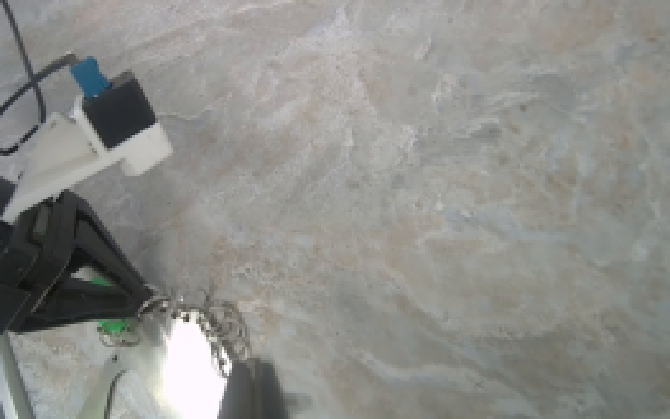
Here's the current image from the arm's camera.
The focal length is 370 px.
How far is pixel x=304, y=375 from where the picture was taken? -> 23.4 cm
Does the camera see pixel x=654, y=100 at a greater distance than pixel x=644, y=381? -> yes
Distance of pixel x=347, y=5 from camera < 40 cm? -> yes
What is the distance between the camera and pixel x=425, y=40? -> 31.3 cm
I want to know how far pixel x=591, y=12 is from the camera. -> 31.3 cm
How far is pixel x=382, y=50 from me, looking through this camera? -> 31.3 cm
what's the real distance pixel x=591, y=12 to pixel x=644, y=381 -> 23.7 cm
